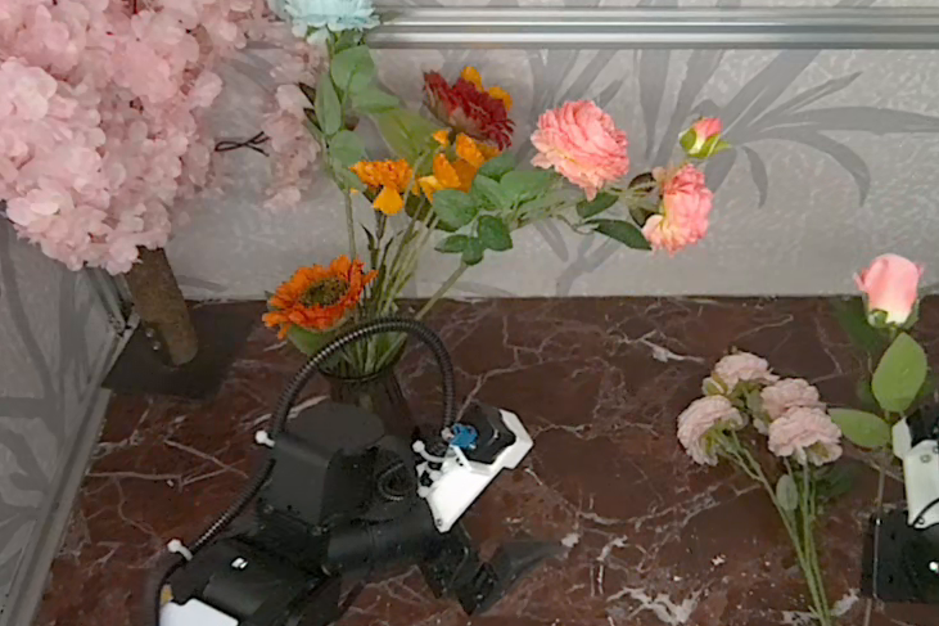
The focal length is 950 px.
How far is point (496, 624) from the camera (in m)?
0.955
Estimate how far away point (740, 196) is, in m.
1.158
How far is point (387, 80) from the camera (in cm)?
103.8
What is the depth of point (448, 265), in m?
1.239
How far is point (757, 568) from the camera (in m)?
0.990
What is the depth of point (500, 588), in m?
0.680
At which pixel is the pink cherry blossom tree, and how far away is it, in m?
(104, 61), 0.807 m
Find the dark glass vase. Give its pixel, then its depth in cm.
(352, 406), 63.7 cm
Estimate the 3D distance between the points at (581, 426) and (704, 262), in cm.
29.5
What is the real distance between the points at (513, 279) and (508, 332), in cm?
8.1
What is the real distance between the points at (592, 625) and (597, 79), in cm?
58.3
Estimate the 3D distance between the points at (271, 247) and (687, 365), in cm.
55.0
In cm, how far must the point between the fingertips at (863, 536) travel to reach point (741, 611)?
19.8
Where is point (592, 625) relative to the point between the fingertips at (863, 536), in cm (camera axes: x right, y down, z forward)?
-21.9, 11.3, 15.1
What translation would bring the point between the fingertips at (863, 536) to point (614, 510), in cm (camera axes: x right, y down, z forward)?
-18.9, 0.9, 23.4
